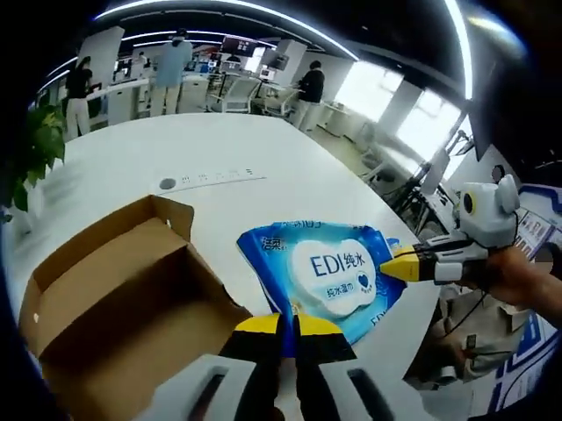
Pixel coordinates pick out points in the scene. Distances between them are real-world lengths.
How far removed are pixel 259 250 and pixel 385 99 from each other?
15.732 ft

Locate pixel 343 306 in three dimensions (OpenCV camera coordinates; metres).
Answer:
(0.045, 0.065, 0.138)

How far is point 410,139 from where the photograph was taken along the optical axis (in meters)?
3.110

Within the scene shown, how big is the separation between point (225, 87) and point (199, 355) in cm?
344.2

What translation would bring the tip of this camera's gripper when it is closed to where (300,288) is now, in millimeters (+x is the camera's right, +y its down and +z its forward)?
(10, -7, 2)

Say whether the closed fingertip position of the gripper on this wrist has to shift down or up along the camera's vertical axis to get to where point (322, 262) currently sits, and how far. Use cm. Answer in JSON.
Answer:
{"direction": "up", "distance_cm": 2.1}

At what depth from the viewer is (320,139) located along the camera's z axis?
3.274 m

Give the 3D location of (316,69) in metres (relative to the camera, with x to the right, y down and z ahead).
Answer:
(0.435, -2.553, 2.151)

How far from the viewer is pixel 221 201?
0.365 metres

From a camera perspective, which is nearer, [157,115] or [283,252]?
[283,252]

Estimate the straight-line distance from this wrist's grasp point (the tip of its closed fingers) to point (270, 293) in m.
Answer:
0.015

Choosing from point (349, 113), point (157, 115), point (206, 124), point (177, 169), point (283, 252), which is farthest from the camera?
point (349, 113)

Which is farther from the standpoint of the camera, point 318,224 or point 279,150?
point 279,150

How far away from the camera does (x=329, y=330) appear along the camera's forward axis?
0.274 feet

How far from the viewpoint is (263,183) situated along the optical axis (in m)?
0.456

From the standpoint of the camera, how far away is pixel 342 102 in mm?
3831

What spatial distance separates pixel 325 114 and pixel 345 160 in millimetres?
1626

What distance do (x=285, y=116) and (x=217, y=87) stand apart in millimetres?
1351

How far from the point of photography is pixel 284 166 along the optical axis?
556 millimetres

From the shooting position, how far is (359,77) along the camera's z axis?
10.643 feet

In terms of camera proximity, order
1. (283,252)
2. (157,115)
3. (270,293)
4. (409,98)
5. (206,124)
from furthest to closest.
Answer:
(409,98), (157,115), (206,124), (283,252), (270,293)

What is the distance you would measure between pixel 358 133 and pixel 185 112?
147.22 inches

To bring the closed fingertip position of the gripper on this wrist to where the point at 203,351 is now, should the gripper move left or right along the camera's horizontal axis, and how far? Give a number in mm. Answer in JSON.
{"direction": "left", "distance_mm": 105}

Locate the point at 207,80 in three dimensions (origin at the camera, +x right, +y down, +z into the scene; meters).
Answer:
(-1.173, -2.114, 1.820)

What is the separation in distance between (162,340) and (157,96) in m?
2.656

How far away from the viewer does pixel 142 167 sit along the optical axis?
0.343 metres
